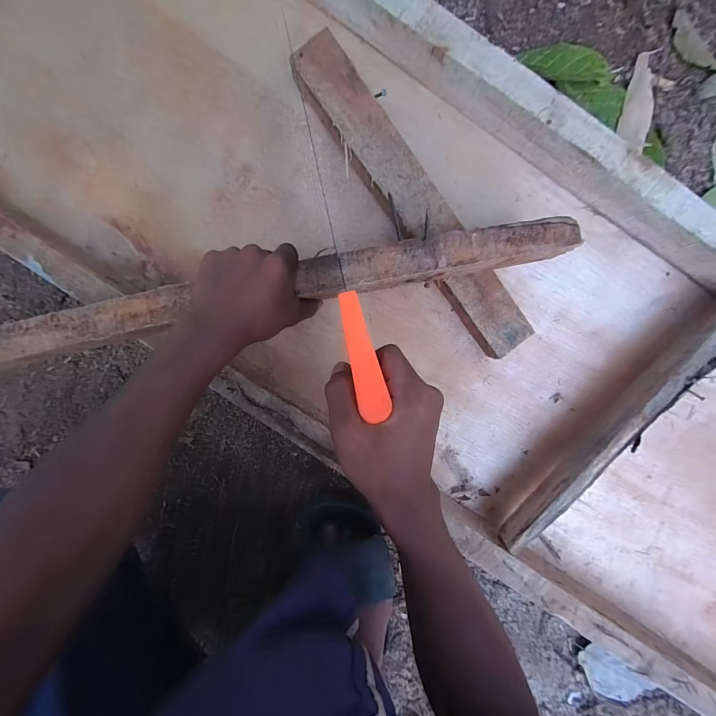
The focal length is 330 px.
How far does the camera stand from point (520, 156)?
419 mm

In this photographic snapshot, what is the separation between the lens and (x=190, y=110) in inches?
16.89

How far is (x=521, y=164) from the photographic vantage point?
422mm

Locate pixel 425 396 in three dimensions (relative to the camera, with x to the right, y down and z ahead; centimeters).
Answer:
(4.6, 2.6, 22.4)

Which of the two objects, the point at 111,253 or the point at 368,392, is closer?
the point at 368,392

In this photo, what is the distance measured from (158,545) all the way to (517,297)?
0.627 metres

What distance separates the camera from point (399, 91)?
41.8 centimetres

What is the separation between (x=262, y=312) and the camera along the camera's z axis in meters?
0.313

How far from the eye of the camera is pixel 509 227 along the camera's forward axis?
0.343 meters

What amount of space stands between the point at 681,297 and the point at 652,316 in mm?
40

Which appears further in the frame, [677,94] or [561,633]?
[561,633]

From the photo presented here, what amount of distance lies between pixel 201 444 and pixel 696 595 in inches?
29.50

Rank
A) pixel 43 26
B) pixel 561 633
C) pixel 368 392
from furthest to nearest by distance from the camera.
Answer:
pixel 561 633 > pixel 43 26 > pixel 368 392

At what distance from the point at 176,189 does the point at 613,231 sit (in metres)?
0.574

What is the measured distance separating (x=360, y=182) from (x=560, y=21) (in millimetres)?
337

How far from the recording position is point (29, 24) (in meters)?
0.420

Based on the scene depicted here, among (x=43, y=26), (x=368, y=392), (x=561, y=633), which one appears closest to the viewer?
(x=368, y=392)

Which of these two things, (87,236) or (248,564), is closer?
(87,236)

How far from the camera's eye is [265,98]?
1.402 feet

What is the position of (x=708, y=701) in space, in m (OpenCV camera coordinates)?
(0.461, 0.452, 0.434)

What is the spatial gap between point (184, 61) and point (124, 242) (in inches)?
9.72

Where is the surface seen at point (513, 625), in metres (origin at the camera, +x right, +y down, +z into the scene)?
(0.237, 0.408, 0.504)

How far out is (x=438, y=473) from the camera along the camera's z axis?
461mm
